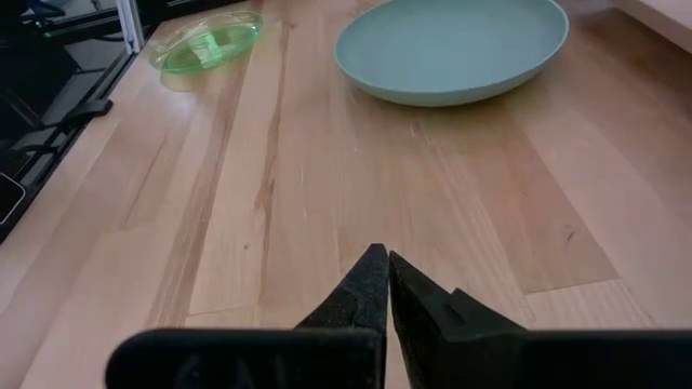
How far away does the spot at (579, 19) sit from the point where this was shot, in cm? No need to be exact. 33
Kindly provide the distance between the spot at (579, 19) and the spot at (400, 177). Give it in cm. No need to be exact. 26
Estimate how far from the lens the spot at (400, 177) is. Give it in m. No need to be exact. 0.24
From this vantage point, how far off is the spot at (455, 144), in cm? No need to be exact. 26
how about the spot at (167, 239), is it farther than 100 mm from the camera Yes.
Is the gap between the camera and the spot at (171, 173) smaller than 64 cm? Yes.
